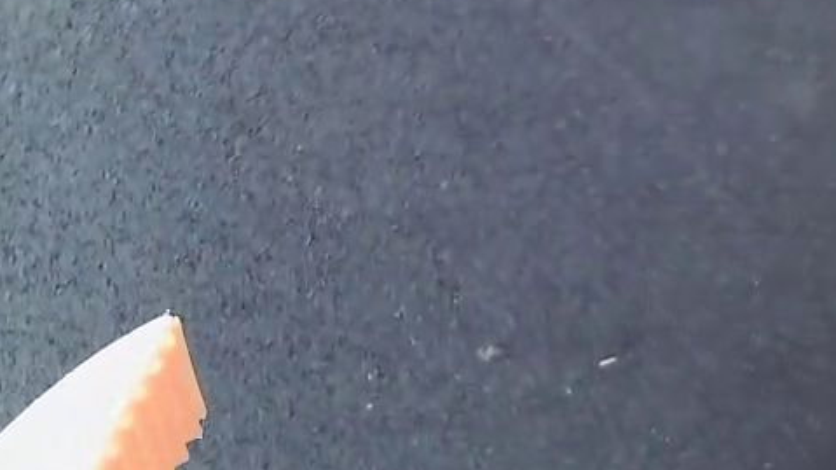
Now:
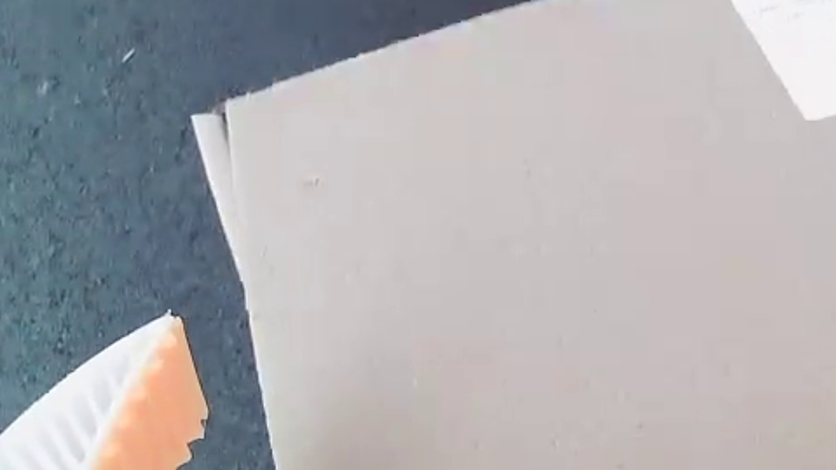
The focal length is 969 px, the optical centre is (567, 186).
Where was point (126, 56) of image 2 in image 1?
[604, 361]
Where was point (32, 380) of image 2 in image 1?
out of view
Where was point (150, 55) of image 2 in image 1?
[633, 371]
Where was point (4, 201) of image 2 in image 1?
[397, 451]
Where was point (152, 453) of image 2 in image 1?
on the gripper
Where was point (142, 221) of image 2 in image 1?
out of view
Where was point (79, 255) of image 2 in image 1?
out of view
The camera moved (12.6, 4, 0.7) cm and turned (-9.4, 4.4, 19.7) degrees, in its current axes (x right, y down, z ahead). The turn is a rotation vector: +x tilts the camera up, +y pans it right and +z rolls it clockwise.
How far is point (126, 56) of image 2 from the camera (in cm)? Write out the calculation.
In image 1: (604, 361)
Lens distortion: too large to triangulate
Depth ≈ 25.0 cm
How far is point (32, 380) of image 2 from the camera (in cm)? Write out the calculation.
In image 1: out of view, so can't triangulate
Depth ≈ 24.0 cm
